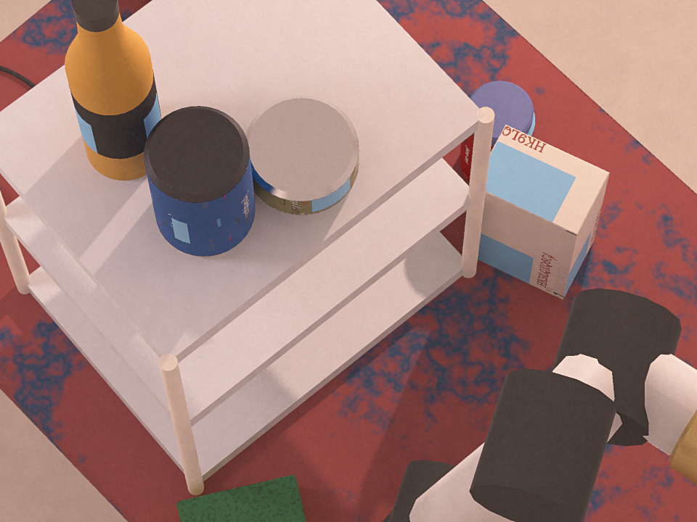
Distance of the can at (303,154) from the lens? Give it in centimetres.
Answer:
Its depth is about 180cm.
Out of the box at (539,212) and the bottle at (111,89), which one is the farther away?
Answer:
The box, by depth.
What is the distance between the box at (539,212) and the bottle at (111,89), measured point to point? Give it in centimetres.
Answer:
That's roughly 45cm.
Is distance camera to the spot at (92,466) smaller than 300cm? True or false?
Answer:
true
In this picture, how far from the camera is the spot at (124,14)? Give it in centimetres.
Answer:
I'd estimate 224cm.
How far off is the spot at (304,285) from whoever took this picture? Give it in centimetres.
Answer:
I'd estimate 196cm.
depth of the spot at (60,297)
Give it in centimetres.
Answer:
Looks like 213cm.
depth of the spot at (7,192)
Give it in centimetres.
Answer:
218cm, roughly.
